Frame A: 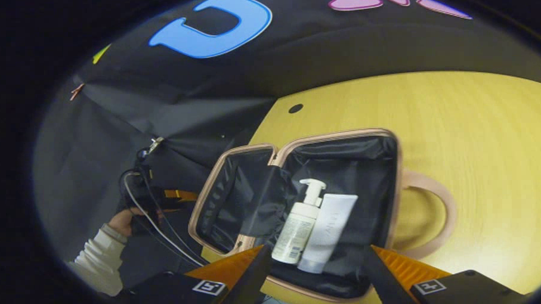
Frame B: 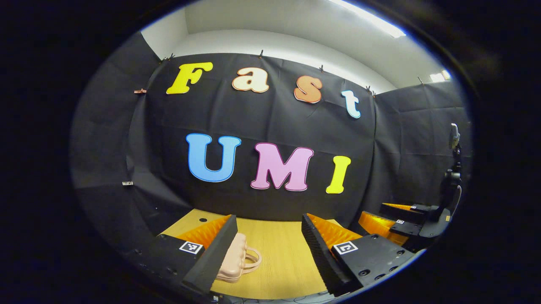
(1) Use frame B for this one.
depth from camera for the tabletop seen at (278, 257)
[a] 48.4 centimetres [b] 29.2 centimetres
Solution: [a]
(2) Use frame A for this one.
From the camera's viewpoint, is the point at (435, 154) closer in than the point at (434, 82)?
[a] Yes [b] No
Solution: [a]
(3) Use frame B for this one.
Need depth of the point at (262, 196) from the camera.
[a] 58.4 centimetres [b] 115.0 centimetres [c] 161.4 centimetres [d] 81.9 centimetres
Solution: [d]
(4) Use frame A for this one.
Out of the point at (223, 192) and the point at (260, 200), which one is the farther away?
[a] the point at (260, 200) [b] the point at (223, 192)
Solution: [b]
